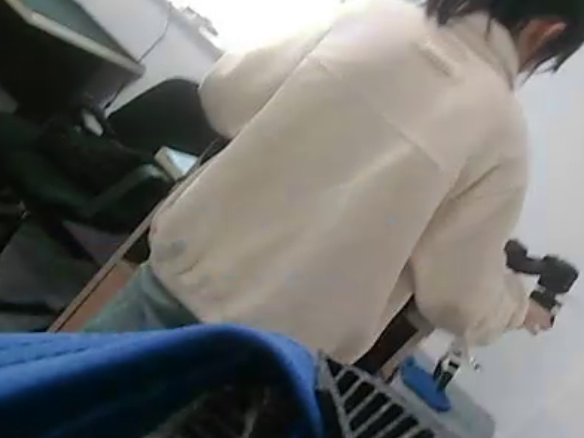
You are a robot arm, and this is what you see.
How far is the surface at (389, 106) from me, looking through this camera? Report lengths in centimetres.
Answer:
88.1 cm.
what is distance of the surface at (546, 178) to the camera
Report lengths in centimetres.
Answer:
193.5 cm.
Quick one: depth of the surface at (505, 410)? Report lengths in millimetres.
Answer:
1956 mm.
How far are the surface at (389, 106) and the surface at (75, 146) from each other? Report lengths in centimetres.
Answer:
116.2 cm.
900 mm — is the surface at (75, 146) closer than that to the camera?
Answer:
No.
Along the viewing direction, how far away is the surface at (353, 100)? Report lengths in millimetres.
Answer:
890 mm.
